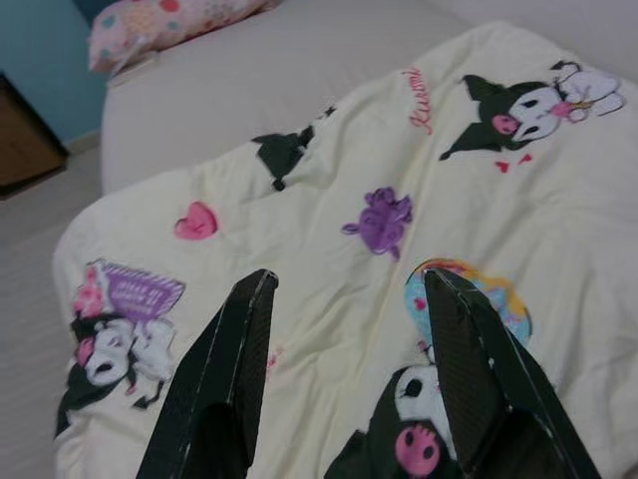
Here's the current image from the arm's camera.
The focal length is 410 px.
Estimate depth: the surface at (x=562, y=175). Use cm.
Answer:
52.5 cm.
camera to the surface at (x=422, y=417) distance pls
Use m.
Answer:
0.387 m.
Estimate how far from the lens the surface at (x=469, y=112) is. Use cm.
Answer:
63.2 cm.
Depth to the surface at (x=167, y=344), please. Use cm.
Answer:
51.4 cm.
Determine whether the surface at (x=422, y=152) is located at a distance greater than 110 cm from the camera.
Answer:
No.
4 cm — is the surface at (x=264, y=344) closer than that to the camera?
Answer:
No.
